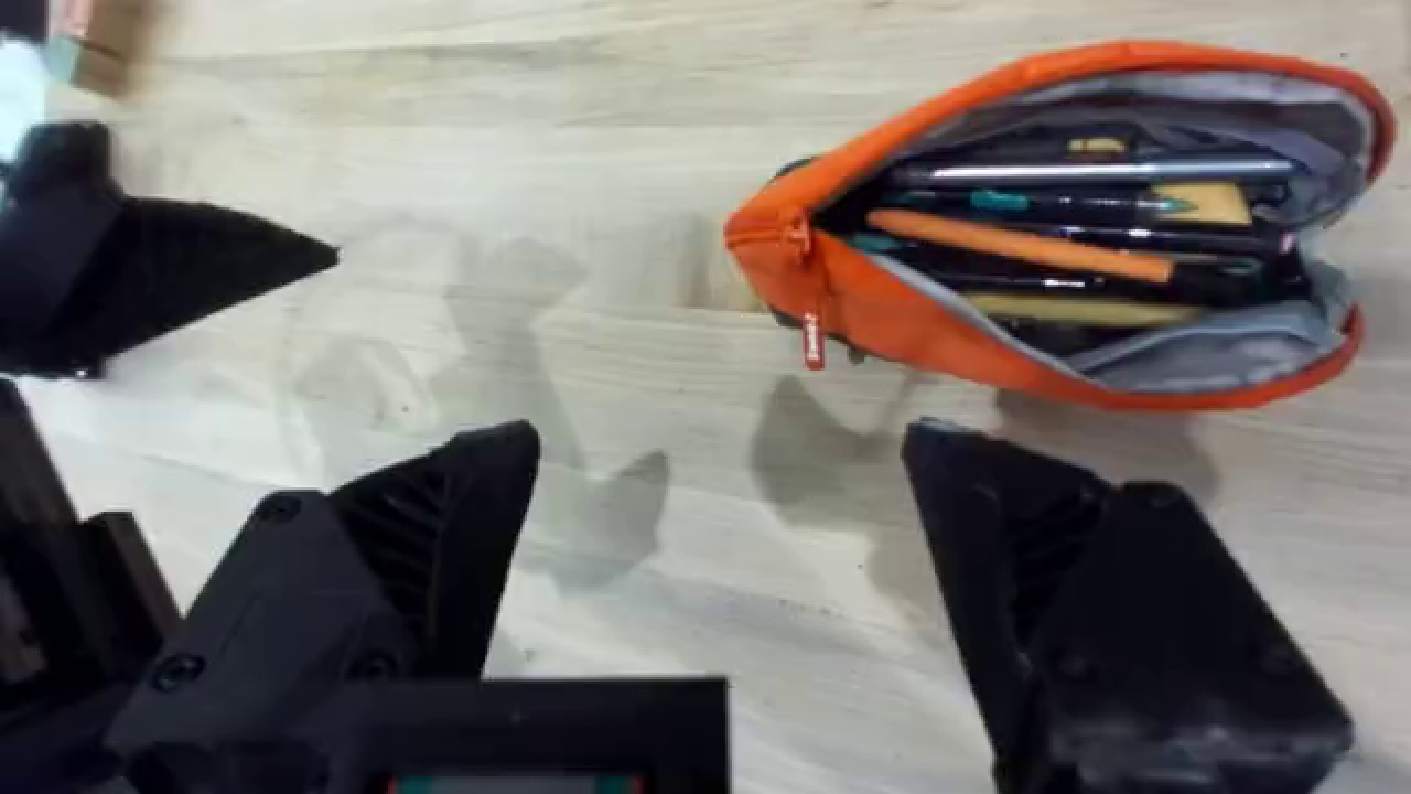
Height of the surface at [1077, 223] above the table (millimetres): 33
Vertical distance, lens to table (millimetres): 374
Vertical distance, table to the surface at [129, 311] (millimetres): 211
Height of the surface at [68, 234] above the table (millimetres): 226
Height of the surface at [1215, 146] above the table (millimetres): 31
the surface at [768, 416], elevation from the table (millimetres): 0
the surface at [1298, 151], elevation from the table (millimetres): 41
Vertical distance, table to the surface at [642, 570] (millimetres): 0
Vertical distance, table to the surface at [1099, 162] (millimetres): 36
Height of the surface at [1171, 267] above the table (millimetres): 42
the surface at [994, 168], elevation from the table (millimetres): 39
